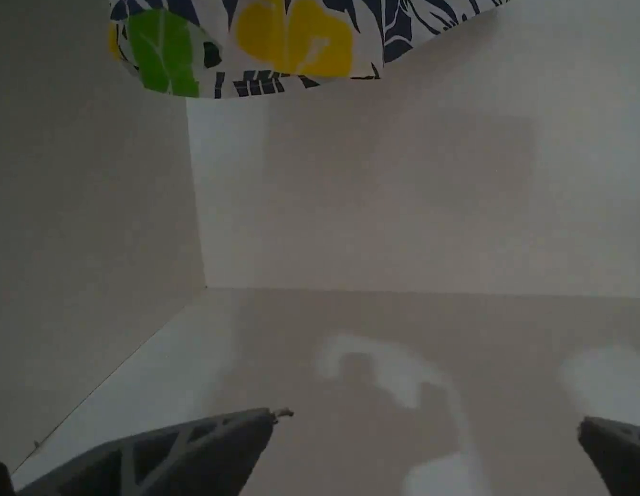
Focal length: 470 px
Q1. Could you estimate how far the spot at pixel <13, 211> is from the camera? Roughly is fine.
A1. roughly 0.38m

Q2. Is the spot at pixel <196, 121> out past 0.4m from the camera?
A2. yes

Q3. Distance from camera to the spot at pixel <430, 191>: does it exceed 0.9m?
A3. no

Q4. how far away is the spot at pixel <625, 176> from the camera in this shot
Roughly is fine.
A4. roughly 0.60m

